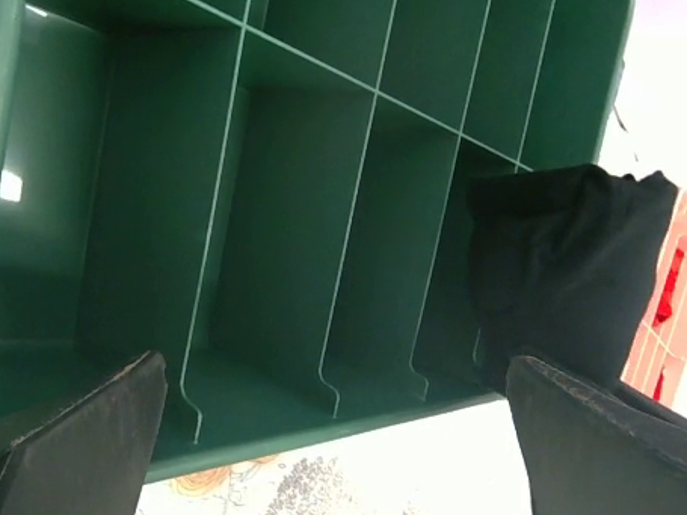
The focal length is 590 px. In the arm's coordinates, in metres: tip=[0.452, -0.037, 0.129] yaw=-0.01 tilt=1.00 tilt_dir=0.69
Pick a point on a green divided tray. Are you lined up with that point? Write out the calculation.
Green divided tray: pixel (198, 144)
Where the gripper would land, going straight down: (111, 289)
Gap right in the picture ≈ -0.001 m
Gap up in the picture ≈ 0.053 m
Picture right, in the arm's axes = (cos(yaw), sin(yaw)) = (cos(-0.01), sin(-0.01)) = (1.000, -0.010)
Picture up, in the arm's axes = (-sin(yaw), cos(yaw)) = (0.010, 1.000)
Move = gap right · picture right + gap up · picture up = -0.001 · (1.000, -0.010) + 0.053 · (0.010, 1.000) = (0.000, 0.053) m
Goal = tip + move = (0.452, -0.037) + (0.000, 0.053) = (0.452, 0.016) m
Distance to move = √(0.000² + 0.053²) = 0.053 m
Lined up (within 0.02 m)? 0.053 ≥ 0.02, so no
